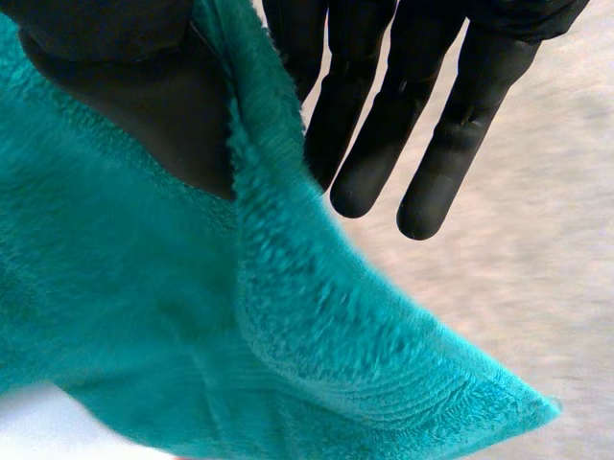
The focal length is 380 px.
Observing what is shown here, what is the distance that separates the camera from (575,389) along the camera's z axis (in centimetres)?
60.6

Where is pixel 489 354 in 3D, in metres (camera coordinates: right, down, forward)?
(0.319, 0.218, 0.644)

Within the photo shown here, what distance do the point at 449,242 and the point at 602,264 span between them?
222mm

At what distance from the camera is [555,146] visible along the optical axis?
1.873 feet

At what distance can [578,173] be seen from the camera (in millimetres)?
565

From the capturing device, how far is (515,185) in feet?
1.96

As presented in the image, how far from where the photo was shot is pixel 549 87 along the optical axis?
564mm

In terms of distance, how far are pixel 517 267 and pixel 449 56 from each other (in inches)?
14.21

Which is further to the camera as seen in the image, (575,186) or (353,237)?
(353,237)

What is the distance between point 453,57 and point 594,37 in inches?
7.40

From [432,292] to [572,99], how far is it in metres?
0.37

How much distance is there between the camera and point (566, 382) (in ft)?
2.00

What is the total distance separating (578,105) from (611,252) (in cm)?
22.6

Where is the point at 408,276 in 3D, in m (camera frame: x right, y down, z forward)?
(0.187, 0.089, 0.677)

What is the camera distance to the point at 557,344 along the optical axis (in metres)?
0.61

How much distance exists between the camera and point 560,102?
0.56 meters

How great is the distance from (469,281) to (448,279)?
3.4 cm

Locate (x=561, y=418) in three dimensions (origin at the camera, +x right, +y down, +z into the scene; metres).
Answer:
(0.426, 0.317, 0.619)

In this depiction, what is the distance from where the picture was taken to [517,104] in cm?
58.1
